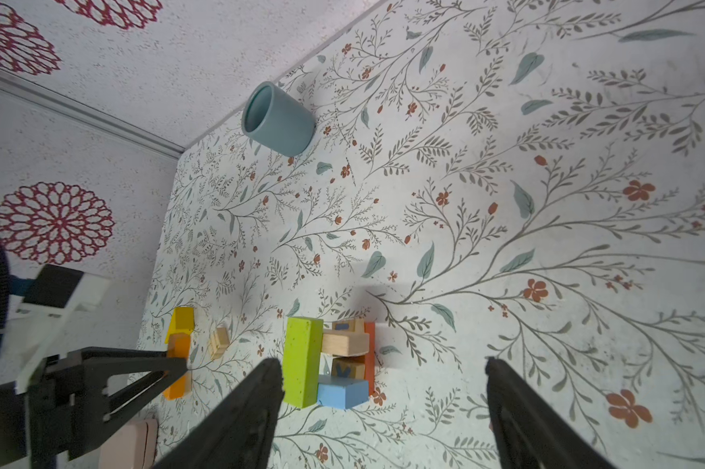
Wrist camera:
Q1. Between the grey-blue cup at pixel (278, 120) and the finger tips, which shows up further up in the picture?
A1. the grey-blue cup at pixel (278, 120)

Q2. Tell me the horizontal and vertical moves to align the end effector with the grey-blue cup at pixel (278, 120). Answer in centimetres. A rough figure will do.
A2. 14 cm to the left; 4 cm up

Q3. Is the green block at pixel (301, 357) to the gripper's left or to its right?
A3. left

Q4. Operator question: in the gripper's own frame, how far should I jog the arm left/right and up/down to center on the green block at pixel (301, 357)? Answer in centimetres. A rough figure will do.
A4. 6 cm to the left; 10 cm down

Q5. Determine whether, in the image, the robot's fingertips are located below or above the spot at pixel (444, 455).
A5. above

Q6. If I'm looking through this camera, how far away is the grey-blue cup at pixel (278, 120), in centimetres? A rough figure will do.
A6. about 36 cm

